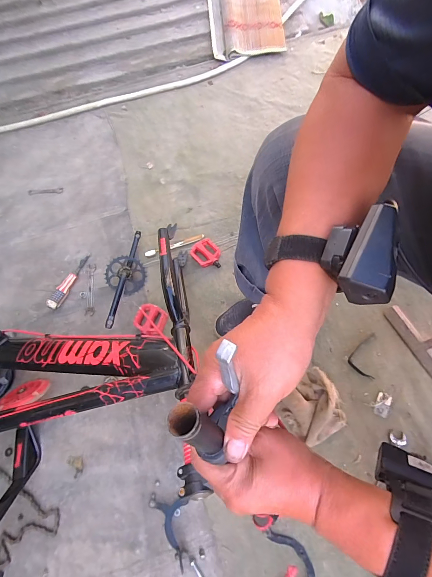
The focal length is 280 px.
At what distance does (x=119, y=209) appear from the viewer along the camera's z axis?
921mm

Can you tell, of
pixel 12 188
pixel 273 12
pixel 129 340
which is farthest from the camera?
pixel 273 12

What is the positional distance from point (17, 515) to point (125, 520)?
221 millimetres

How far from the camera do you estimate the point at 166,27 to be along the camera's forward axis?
1.14m

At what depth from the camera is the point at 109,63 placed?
117.2cm

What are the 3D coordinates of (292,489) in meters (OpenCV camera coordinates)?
(0.063, 0.167, 0.236)

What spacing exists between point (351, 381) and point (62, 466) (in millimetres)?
673

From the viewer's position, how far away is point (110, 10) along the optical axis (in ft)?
3.73

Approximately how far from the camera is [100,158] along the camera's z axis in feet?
3.37

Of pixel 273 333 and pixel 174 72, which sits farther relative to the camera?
pixel 174 72

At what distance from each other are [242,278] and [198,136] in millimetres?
732

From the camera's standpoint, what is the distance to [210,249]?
0.81 meters

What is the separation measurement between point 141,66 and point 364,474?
152.9 cm

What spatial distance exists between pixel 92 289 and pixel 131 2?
1.18 metres

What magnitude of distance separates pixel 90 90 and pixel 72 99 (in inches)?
3.20

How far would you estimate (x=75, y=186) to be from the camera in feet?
3.20

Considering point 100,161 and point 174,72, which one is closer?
point 100,161

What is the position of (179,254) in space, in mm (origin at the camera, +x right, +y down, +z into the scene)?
(-106, -97, 820)

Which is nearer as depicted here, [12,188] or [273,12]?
[12,188]

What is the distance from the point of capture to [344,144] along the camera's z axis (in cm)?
22.0

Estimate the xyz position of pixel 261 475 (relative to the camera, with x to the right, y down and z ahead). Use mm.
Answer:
(39, 159, 241)

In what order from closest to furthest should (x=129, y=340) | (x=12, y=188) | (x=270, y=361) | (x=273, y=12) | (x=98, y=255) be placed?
(x=270, y=361) → (x=129, y=340) → (x=98, y=255) → (x=12, y=188) → (x=273, y=12)

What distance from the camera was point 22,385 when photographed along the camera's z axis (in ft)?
2.21
